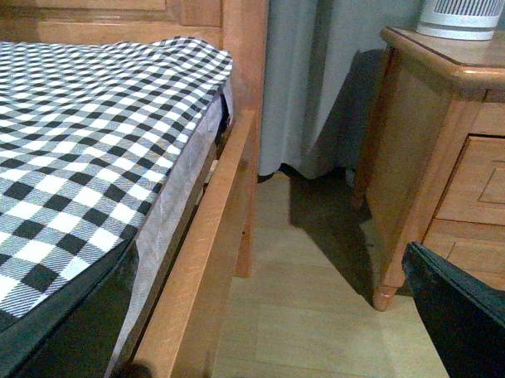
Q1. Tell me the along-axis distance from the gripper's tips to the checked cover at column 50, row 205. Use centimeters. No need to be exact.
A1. Approximately 4 centimeters.

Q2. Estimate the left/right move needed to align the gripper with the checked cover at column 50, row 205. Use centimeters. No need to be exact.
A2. Left: 9 centimeters.

